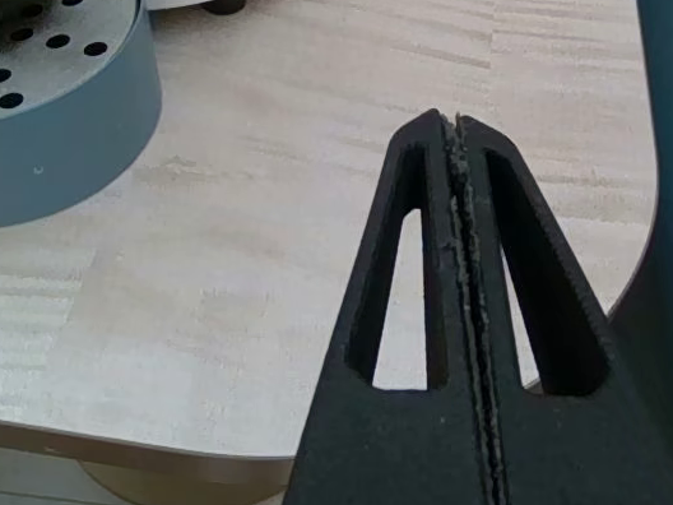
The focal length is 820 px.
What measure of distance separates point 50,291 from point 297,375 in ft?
0.292

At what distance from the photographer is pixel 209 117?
1.084 ft

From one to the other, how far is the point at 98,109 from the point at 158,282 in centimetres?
6.3

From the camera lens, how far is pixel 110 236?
0.293 metres

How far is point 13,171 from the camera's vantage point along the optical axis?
0.278 meters

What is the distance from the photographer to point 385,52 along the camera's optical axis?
358 mm

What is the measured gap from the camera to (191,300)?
0.278 m

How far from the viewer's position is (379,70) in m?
0.351

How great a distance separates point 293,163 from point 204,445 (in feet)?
0.383

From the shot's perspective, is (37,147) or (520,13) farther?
(520,13)

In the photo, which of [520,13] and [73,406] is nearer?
[73,406]

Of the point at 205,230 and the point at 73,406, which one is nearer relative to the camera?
the point at 73,406

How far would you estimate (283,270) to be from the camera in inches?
11.27

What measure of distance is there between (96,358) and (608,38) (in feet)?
0.866

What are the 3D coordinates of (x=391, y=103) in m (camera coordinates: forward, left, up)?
(0.338, -0.023, 0.062)

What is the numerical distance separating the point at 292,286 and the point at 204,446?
2.46 inches

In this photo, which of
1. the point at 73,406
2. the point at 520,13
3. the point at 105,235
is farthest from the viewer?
the point at 520,13

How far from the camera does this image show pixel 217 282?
28.3 cm

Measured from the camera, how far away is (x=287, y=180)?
0.311 meters

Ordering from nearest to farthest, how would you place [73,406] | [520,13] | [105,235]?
[73,406], [105,235], [520,13]

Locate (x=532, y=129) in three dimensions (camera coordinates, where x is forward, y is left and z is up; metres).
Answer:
(0.335, -0.081, 0.051)

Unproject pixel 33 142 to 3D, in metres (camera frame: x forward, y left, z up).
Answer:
(0.273, 0.100, 0.037)

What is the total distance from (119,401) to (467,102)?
0.602 ft
